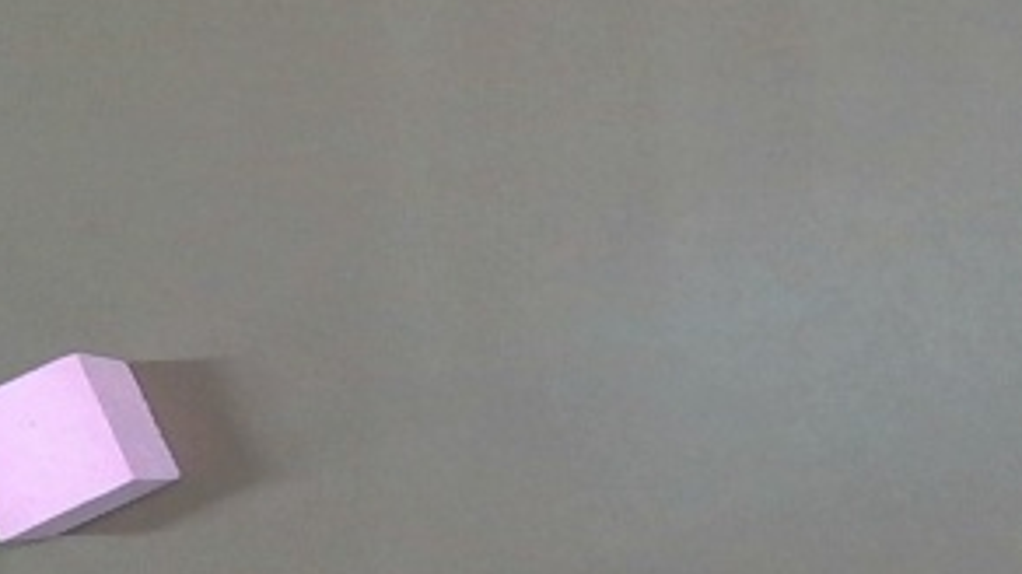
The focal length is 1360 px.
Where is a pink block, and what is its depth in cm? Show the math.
Location: (57, 446)
Opposite edges: (28, 377), (91, 517)
Span in the image = √((91 − 28)² + (517 − 377)²) = 154 px
Real span ≈ 6.4 cm
Distance = focal length × real span / span in the image = 1360 × 6.4 / 154 = 56.5 cm
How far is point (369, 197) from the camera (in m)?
0.625
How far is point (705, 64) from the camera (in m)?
0.631
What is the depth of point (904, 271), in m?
0.630
